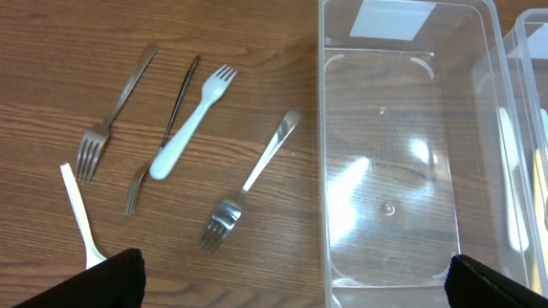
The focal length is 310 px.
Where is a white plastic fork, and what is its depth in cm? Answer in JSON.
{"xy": [216, 83], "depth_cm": 37.1}
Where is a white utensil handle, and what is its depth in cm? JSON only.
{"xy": [165, 160], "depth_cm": 34.4}
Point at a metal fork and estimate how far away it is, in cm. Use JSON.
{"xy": [227, 211], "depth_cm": 33.9}
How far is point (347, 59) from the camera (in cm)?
40.1
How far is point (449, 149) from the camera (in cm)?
38.2
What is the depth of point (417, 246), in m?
0.35
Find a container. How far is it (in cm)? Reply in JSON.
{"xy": [427, 187], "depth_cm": 36.7}
